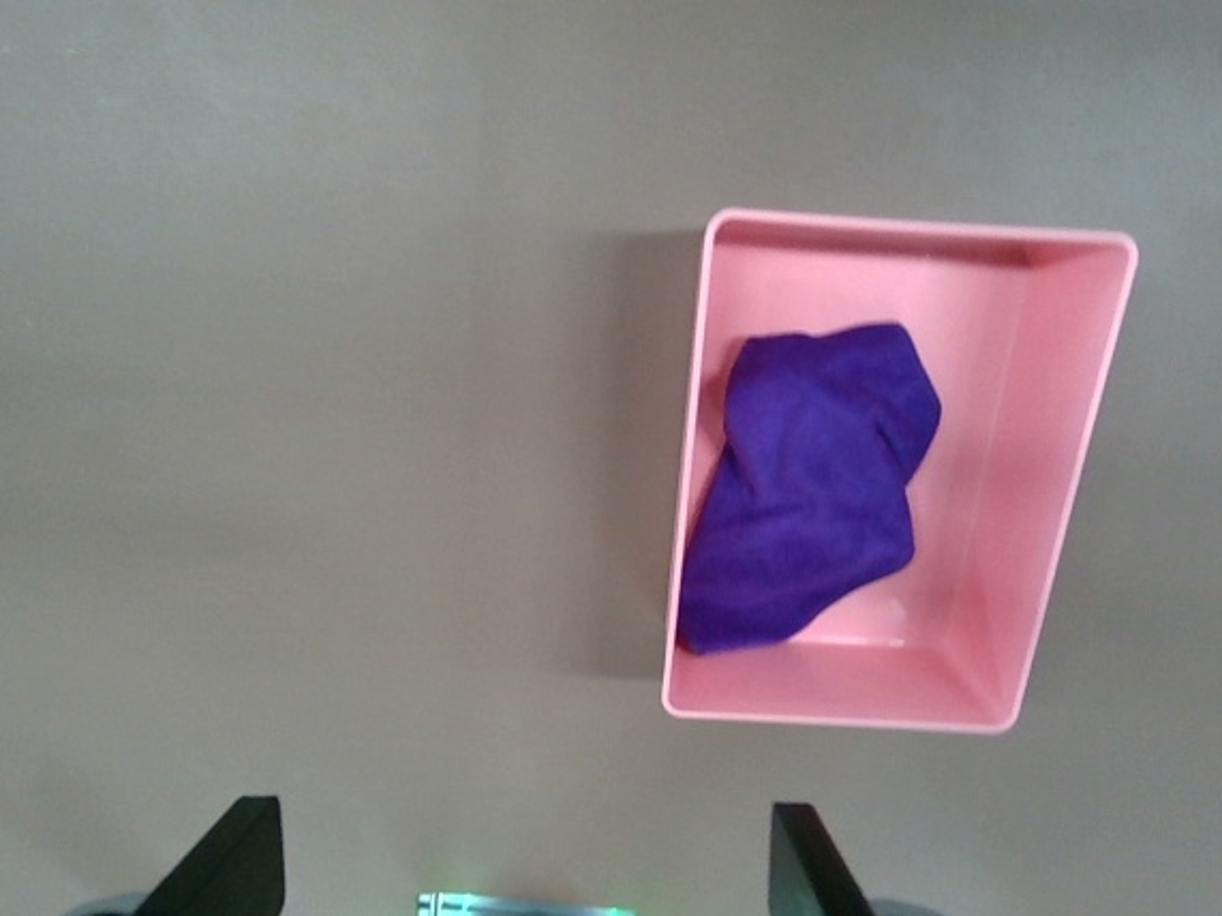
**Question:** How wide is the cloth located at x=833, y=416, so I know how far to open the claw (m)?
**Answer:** 0.140 metres

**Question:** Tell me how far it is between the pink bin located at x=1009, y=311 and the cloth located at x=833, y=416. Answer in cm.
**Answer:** 14.2 centimetres

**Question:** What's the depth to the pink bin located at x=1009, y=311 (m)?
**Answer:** 0.562 metres

